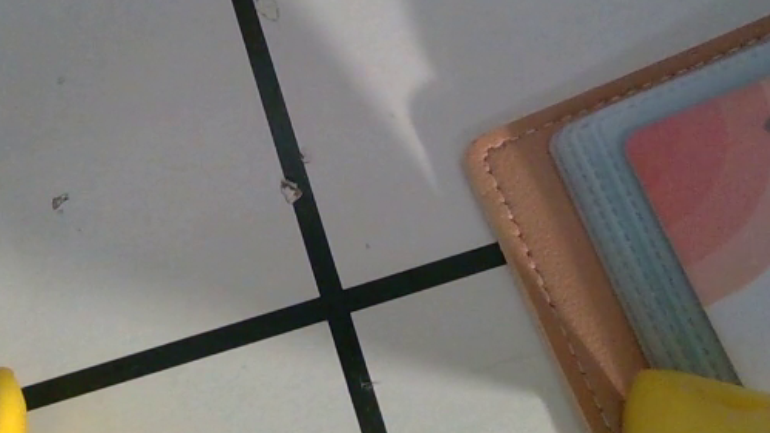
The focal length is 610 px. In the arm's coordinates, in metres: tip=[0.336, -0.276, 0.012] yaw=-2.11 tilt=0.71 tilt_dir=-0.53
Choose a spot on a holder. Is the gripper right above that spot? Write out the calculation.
Holder: at (536, 253)
Spot straight below the gripper: (322, 397)
Error right in the picture ≈ 0.035 m
Error up in the picture ≈ 0.023 m
Picture right, in the arm's axes = (cos(yaw), sin(yaw)) = (cos(-2.11), sin(-2.11)) = (-0.513, -0.858)
Picture up, in the arm's axes = (-sin(yaw), cos(yaw)) = (0.858, -0.513)
Move = error right × picture right + error up × picture up = 0.035 × (-0.513, -0.858) + 0.023 × (0.858, -0.513) = (0.002, -0.042) m
Goal = tip + move = (0.336, -0.276) + (0.002, -0.042) = (0.338, -0.318) m
Distance to move = √(0.002² + (-0.042)²) = 0.042 m
Lined up (within 0.02 m)? 0.042 ≥ 0.02, so no
